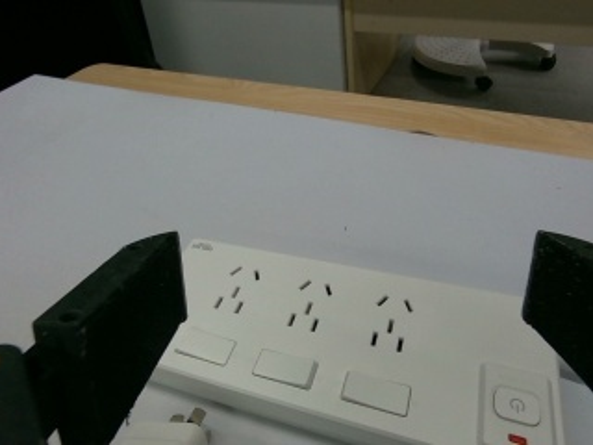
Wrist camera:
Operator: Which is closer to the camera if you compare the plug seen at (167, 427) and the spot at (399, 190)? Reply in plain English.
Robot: From the camera's viewpoint, the closer of the plug seen at (167, 427) and the spot at (399, 190) is the plug seen at (167, 427).
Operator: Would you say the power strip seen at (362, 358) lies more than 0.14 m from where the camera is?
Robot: Yes.
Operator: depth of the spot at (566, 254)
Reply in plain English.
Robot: Measured from the camera, the spot at (566, 254) is 0.082 m away.
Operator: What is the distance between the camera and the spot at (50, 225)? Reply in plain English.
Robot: The distance from the camera to the spot at (50, 225) comes out to 0.335 m.
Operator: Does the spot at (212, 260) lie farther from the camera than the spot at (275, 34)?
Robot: No.
